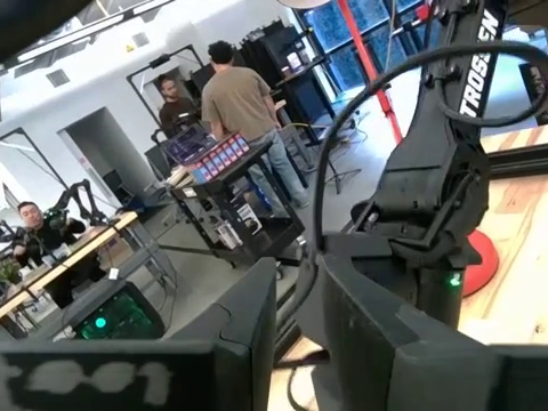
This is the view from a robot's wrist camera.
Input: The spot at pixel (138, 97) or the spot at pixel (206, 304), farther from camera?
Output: the spot at pixel (138, 97)
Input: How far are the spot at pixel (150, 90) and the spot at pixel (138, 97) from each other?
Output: 0.20 metres
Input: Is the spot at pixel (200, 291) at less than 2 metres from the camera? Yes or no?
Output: no
